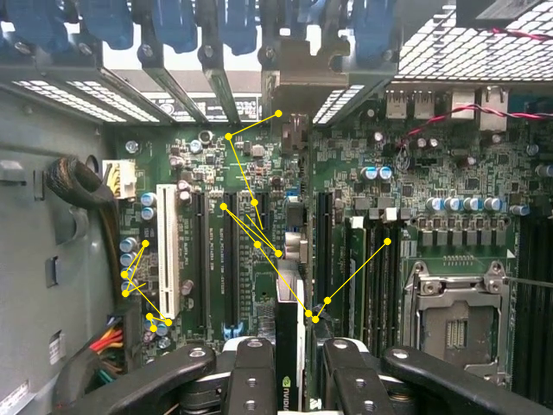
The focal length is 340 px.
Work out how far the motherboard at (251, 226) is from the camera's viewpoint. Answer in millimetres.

228

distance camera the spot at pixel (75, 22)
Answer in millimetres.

107

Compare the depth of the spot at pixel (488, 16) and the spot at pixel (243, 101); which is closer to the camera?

spot at pixel (488, 16)

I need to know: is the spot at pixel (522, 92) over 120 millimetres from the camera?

Yes

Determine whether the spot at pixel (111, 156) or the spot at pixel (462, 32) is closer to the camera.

spot at pixel (462, 32)

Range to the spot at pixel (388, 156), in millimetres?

227

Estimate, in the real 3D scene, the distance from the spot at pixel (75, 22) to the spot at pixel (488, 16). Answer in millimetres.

124

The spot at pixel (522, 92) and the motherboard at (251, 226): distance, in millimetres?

191

